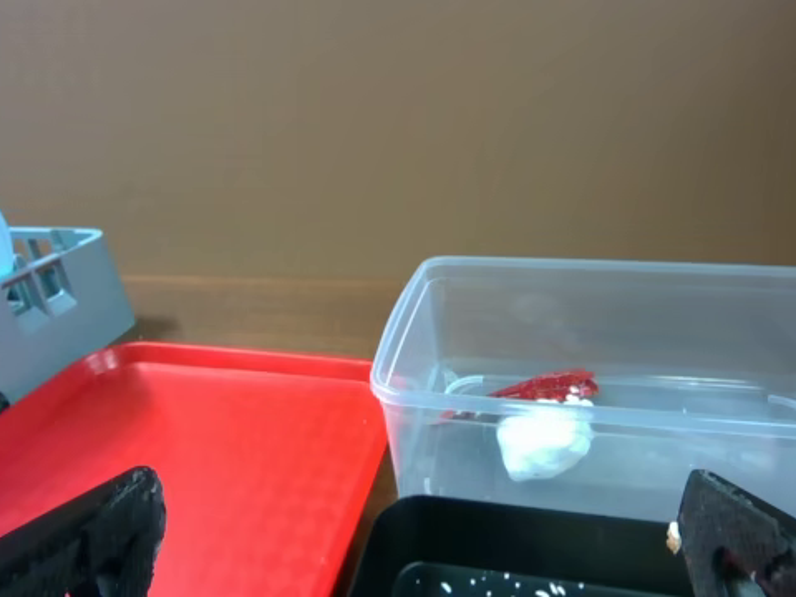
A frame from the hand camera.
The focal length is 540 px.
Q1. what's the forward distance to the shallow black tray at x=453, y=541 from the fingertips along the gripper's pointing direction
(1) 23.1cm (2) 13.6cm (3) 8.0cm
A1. (2) 13.6cm

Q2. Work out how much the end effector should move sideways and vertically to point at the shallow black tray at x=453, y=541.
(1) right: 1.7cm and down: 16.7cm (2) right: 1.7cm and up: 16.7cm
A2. (1) right: 1.7cm and down: 16.7cm

